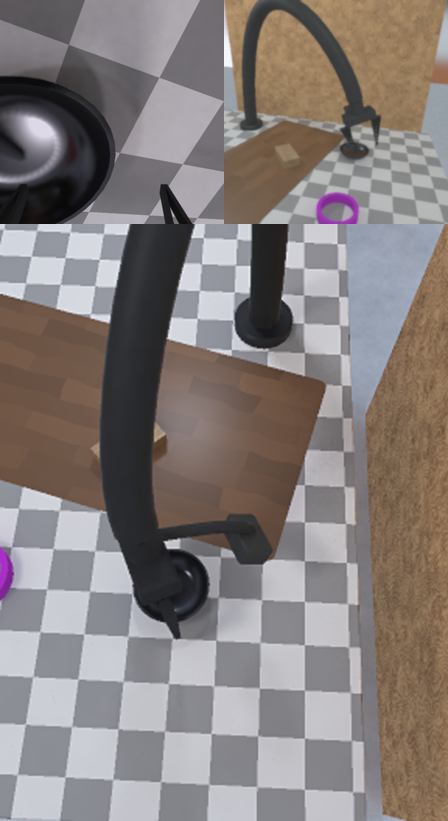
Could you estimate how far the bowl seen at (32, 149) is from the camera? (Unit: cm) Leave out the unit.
14.0
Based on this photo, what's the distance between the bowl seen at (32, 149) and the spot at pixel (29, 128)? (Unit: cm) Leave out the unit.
1.4
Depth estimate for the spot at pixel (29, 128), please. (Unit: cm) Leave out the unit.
13.3
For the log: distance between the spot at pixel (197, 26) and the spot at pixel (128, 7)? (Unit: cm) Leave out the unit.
4.2
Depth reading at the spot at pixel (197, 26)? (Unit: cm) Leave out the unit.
13.7
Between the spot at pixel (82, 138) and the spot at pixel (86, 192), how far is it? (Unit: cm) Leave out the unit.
3.3
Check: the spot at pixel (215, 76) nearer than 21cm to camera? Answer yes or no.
yes
